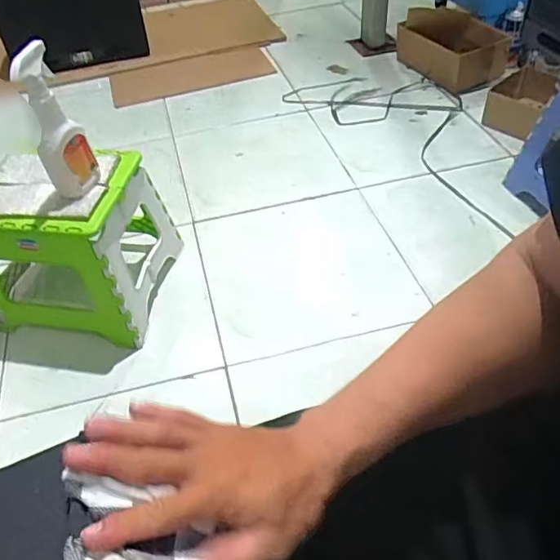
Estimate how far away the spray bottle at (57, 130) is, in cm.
82.2
